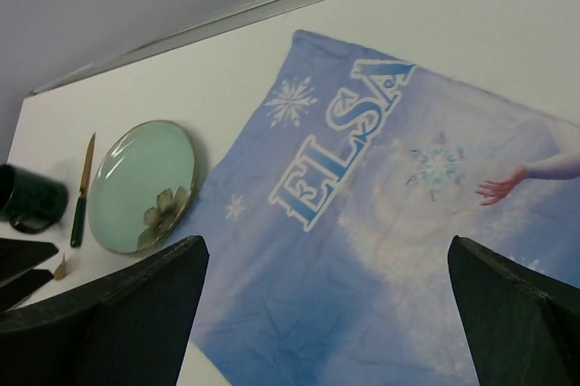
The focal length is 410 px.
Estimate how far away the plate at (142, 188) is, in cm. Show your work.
Physical size ≈ 20.1 cm
Opposite edges: (116, 251), (170, 122)
Size in pixels = √((170 - 116)² + (251 - 122)²) = 140 px
Distance = focal length × physical size / size in pixels = 410 × 20.1 / 140 = 58.9 cm
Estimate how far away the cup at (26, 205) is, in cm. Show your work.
Physical size ≈ 8.7 cm
Opposite edges: (18, 230), (37, 174)
Size in pixels = √((37 - 18)² + (230 - 174)²) = 59 px
Distance = focal length × physical size / size in pixels = 410 × 8.7 / 59 = 60.5 cm
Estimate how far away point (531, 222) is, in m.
0.360
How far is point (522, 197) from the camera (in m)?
0.370
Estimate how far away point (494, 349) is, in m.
0.106
